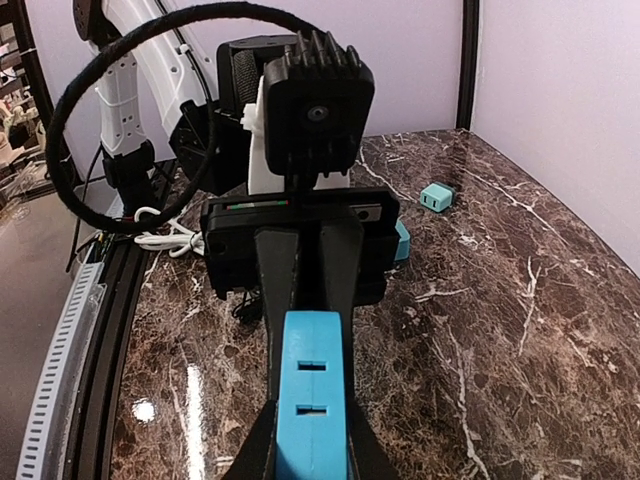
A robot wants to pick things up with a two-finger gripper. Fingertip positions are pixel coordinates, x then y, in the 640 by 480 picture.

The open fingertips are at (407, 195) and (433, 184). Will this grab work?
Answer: No

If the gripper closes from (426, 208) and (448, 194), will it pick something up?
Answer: Yes

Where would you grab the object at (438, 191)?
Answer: [[417, 190], [459, 212]]

